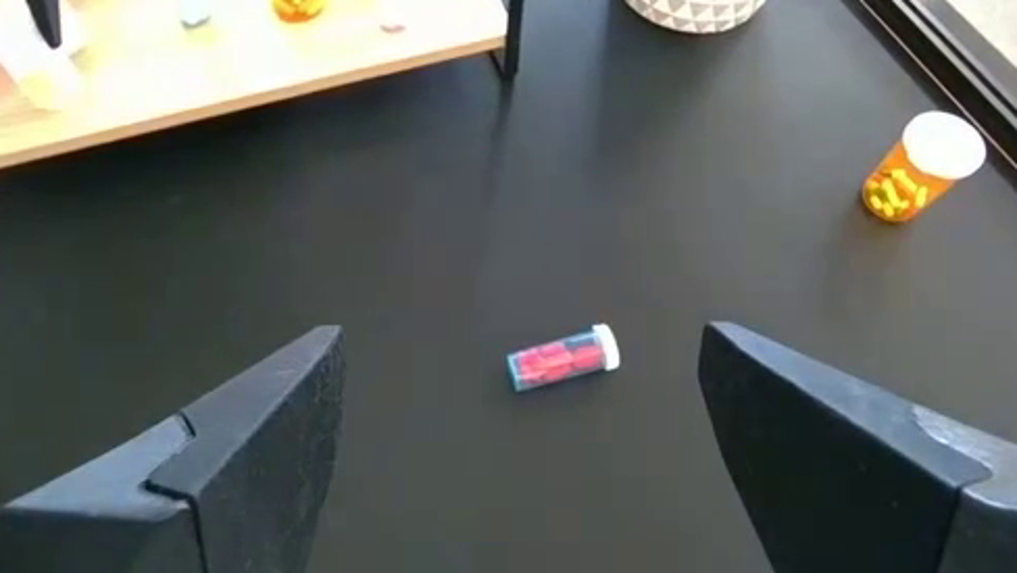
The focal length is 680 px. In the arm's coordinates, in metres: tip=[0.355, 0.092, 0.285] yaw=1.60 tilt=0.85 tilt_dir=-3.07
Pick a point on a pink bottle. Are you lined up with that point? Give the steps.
Pink bottle: pixel (561, 355)
Spot straight below the gripper: (522, 534)
Offset right in the image ≈ 0.026 m
Offset up in the image ≈ 0.096 m
Image right, in the arm's axes = (cos(yaw), sin(yaw)) = (cos(1.60), sin(1.60)) = (-0.029, 1.000)
Image up, in the arm's axes = (-sin(yaw), cos(yaw)) = (-1.000, -0.029)
Move = offset right × image right + offset up × image up = 0.026 × (-0.029, 1.000) + 0.096 × (-1.000, -0.029) = (-0.097, 0.023) m
Goal = tip + move = (0.355, 0.092) + (-0.097, 0.023) = (0.258, 0.115) m
Distance to move = √((-0.097)² + 0.023²) = 0.100 m
Lined up (within 0.02 m)? 0.100 ≥ 0.02, so no
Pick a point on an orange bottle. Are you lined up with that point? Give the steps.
Orange bottle: pixel (915, 163)
Spot straight below the gripper: (522, 534)
Offset right in the image ≈ 0.247 m
Offset up in the image ≈ 0.203 m
Image right, in the arm's axes = (cos(yaw), sin(yaw)) = (cos(1.60), sin(1.60)) = (-0.029, 1.000)
Image up, in the arm's axes = (-sin(yaw), cos(yaw)) = (-1.000, -0.029)
Move = offset right × image right + offset up × image up = 0.247 × (-0.029, 1.000) + 0.203 × (-1.000, -0.029) = (-0.210, 0.241) m
Goal = tip + move = (0.355, 0.092) + (-0.210, 0.241) = (0.145, 0.333) m
Distance to move = √((-0.210)² + 0.241²) = 0.320 m
Lined up (within 0.02 m)? 0.320 ≥ 0.02, so no
